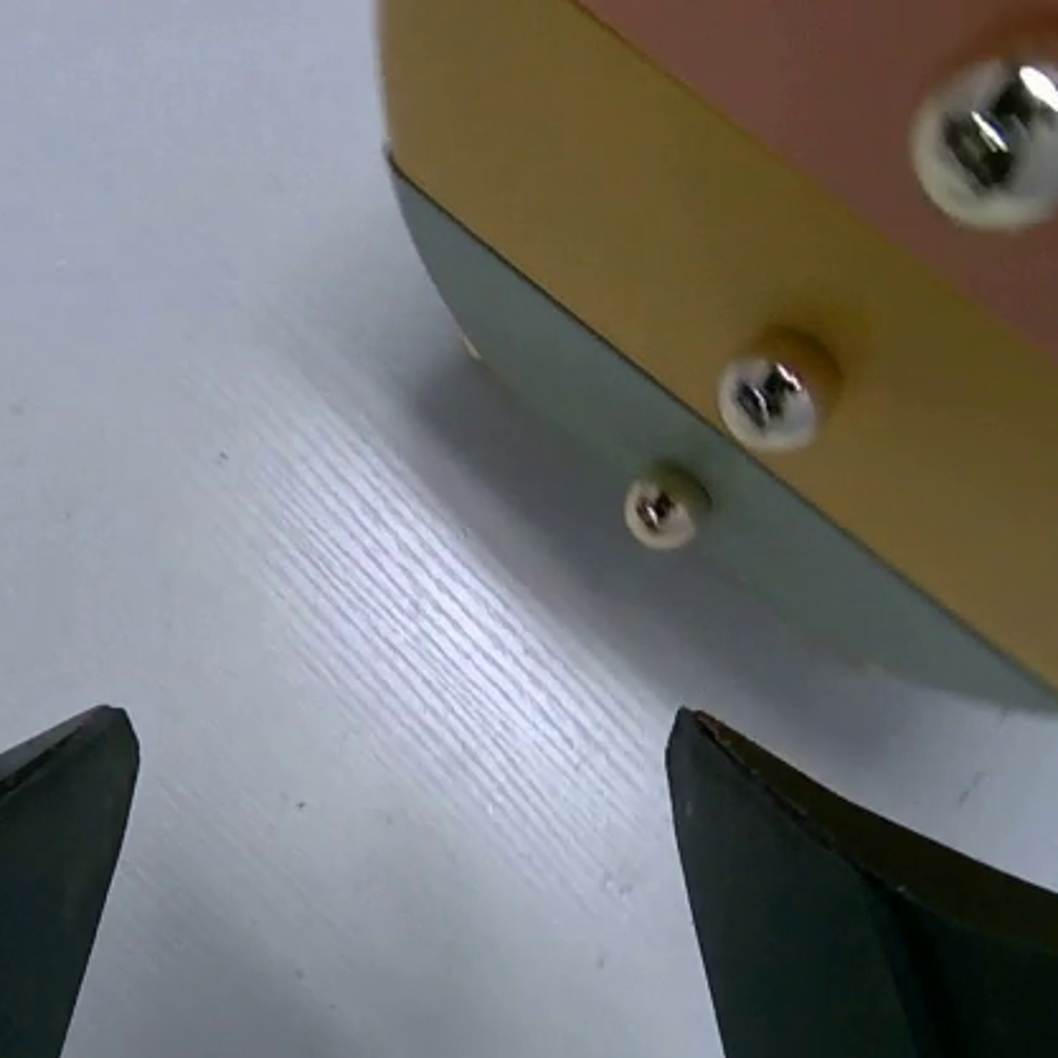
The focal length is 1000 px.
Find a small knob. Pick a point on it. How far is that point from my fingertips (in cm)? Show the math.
Where the fingertips would meet: pixel (400, 734), depth ≈ 14.9 cm
Small knob: pixel (777, 391), depth ≈ 16.7 cm
Forward = object depth − fingertip depth = 16.7 − 14.9 = 1.8 cm
Right of the fingertips ≈ 6.3 cm
Down from the fingertips ≈ -5.6 cm
Total distance = √(forward² + right² + down²) = √(1.8² + 6.3² + (-5.6)²) = 8.6 cm
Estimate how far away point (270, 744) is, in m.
0.308
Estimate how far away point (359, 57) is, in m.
0.355
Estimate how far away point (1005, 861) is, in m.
0.308
